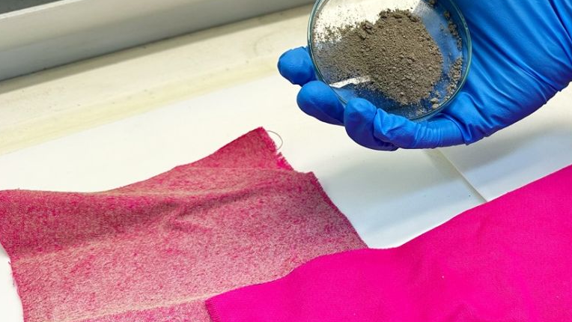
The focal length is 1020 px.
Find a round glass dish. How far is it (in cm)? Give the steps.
Position in the image: (370, 8)
Opposite edges: (315, 3), (466, 71)
Apparent size = √((466 - 315)² + (71 - 3)²) = 166 px
Real size ≈ 9.1 cm
Distance = focal length × real size / apparent size = 1020 × 9.1 / 166 = 55.9 cm
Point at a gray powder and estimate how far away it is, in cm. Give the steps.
Position in the image: (385, 56)
Opposite edges: (323, 46), (457, 78)
Apparent size = √((457 - 323)² + (78 - 46)²) = 138 px
Real size ≈ 7.4 cm
Distance = focal length × real size / apparent size = 1020 × 7.4 / 138 = 54.7 cm
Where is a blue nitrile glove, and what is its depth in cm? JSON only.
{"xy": [502, 30], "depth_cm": 58.8}
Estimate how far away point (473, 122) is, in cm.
56.9
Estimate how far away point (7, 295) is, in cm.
52.4
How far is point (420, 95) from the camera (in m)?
0.549
